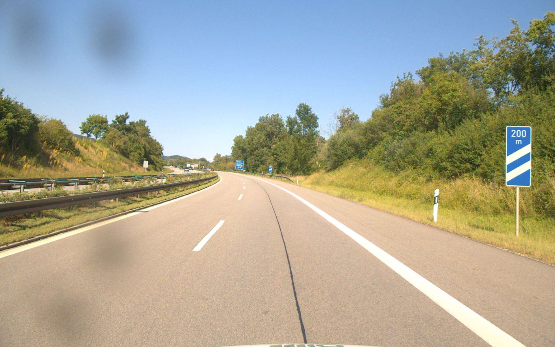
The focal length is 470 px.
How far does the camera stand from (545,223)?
1397 cm

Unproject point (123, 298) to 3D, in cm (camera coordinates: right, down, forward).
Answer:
(-193, 149, 569)

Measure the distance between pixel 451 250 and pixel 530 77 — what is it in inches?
885

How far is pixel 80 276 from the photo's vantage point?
22.6 ft

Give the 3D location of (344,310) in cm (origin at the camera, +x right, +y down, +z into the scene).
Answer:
(71, 150, 527)

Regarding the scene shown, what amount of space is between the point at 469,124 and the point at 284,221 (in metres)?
17.3

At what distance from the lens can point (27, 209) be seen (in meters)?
11.2

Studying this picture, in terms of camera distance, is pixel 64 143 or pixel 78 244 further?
pixel 64 143

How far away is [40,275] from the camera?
7.01m

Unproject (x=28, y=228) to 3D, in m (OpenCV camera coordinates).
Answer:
(-6.05, 1.32, 11.12)

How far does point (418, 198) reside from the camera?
2674 centimetres

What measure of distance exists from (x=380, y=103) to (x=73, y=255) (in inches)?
2273

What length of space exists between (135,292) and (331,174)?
56.5 meters

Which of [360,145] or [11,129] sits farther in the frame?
[360,145]

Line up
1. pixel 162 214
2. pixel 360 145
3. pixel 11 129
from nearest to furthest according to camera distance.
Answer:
1. pixel 162 214
2. pixel 11 129
3. pixel 360 145

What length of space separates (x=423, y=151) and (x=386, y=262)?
25961 millimetres

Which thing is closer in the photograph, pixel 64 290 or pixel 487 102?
pixel 64 290

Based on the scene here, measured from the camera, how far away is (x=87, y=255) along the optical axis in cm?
873

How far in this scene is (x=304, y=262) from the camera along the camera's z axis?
8031 mm

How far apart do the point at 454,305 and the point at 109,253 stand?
6.42 meters

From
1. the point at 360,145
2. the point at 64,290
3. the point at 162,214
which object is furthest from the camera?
the point at 360,145

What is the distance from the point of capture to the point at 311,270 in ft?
24.2

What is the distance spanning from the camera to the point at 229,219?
50.2ft
